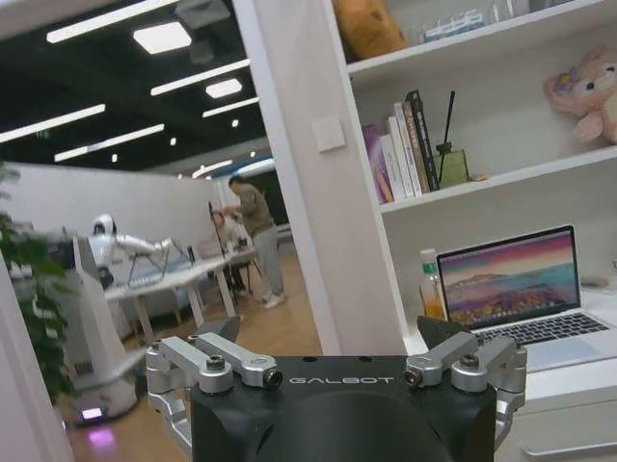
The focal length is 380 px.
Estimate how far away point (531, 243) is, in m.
0.824
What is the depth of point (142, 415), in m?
2.504
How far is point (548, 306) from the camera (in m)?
0.861
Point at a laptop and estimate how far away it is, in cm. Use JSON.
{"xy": [513, 288], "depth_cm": 85.3}
